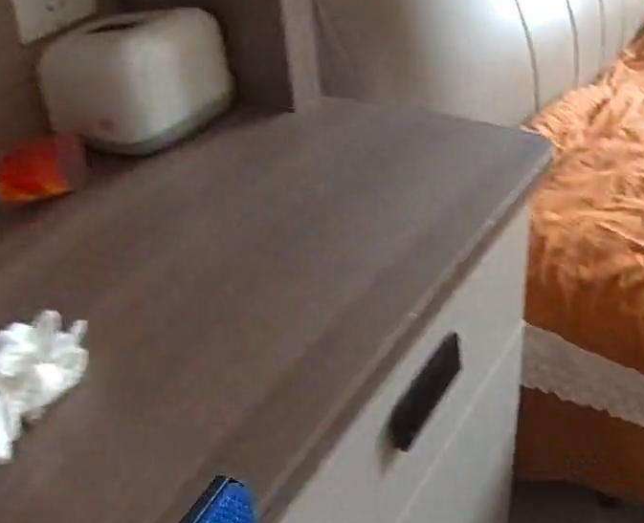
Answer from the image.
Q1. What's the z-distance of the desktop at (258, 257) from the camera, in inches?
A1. 12.1 in

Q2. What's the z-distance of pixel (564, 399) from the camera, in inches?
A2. 27.1 in

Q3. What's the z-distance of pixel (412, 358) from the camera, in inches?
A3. 12.2 in

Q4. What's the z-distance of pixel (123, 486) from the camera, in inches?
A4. 8.2 in

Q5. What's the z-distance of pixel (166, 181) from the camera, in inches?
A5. 15.8 in

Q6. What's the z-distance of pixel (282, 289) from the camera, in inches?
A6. 11.2 in

